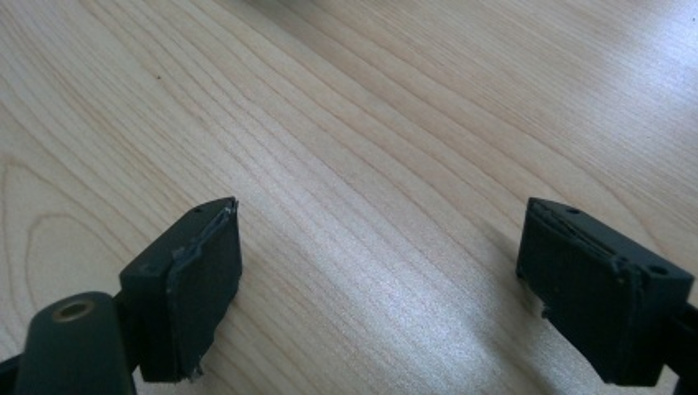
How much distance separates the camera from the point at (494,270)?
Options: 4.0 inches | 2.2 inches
4.0 inches
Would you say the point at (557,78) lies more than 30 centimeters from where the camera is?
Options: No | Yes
No
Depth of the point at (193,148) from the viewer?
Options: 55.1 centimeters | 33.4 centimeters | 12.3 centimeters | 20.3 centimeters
12.3 centimeters
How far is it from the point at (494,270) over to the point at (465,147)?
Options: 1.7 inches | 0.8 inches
1.7 inches
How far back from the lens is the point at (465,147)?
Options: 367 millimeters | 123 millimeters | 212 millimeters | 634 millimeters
123 millimeters
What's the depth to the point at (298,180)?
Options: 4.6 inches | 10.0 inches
4.6 inches
